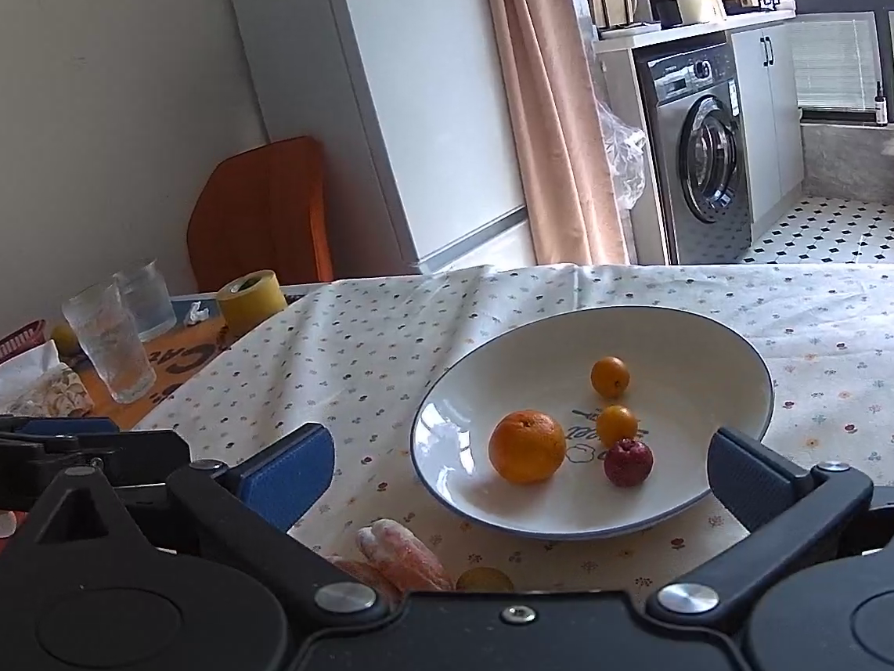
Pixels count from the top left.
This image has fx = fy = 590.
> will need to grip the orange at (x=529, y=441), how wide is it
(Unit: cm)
4
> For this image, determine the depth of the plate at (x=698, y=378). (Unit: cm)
35
